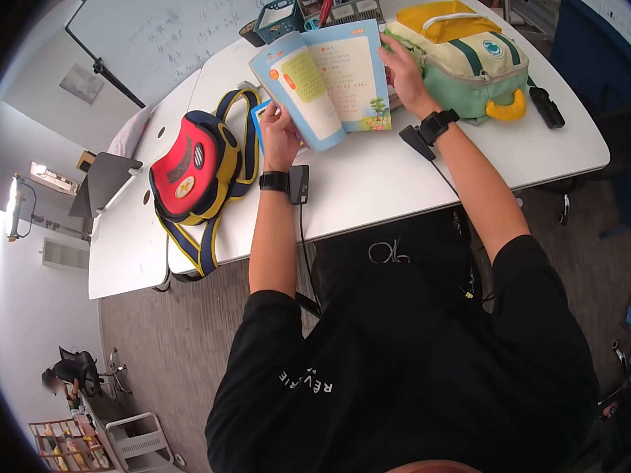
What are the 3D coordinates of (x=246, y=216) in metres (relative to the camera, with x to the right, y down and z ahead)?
(-0.149, -0.043, 0.508)

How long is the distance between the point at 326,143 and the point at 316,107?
7.2 cm

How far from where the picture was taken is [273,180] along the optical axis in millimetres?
415

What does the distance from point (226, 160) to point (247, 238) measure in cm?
18.4

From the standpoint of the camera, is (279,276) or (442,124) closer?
(442,124)

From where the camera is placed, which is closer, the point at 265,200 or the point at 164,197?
the point at 265,200

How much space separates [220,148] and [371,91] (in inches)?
13.01

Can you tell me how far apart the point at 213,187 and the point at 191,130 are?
190 millimetres

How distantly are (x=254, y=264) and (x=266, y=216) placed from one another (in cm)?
8.6

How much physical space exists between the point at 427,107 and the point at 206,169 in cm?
44.6

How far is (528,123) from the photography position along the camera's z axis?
0.28 meters

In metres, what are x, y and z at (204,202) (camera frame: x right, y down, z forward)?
(-0.242, -0.074, 0.483)

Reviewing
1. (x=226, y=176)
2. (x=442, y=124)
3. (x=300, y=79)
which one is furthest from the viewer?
(x=226, y=176)

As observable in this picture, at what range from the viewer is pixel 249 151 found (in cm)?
55.9

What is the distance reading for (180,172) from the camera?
561mm

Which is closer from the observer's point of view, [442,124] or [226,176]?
[442,124]

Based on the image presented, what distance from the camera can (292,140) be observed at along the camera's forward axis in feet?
1.40

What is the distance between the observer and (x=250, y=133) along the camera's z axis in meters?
0.59

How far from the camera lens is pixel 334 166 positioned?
1.471 ft

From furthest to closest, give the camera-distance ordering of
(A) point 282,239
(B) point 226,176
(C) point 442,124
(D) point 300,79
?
(B) point 226,176 → (A) point 282,239 → (D) point 300,79 → (C) point 442,124

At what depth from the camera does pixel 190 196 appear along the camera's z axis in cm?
48.5

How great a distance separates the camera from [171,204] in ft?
1.63

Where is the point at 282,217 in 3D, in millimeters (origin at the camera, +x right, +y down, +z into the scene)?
(-57, -34, 420)
